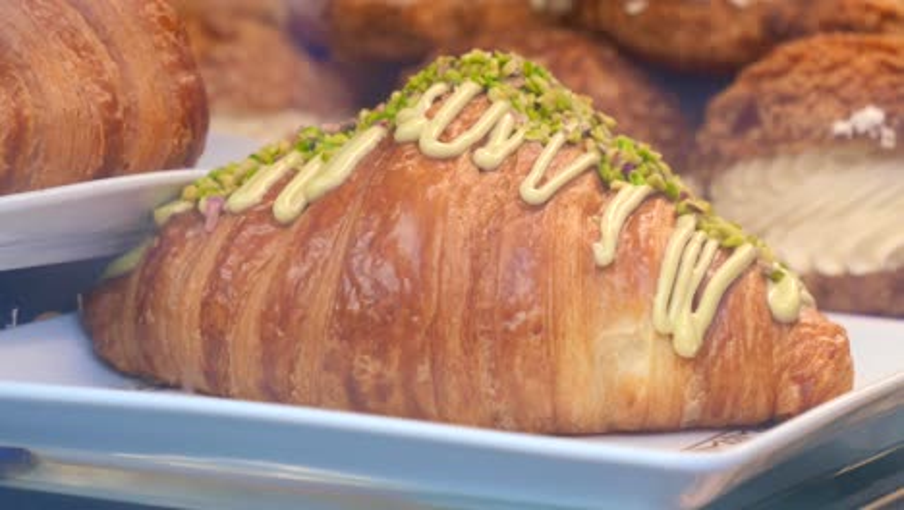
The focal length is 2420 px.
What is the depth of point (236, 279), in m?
0.536
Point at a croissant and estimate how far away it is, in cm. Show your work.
Location: (472, 273)
Edge pixels: (124, 255), (843, 331)
Size in the image = √((843 − 124)² + (331 − 255)²) = 723 px
Actual size ≈ 15.5 cm
Depth = focal length × actual size ÷ size in the image = 2420 × 15.5 ÷ 723 = 51.9 cm
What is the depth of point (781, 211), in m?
0.686
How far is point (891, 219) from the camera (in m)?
0.663
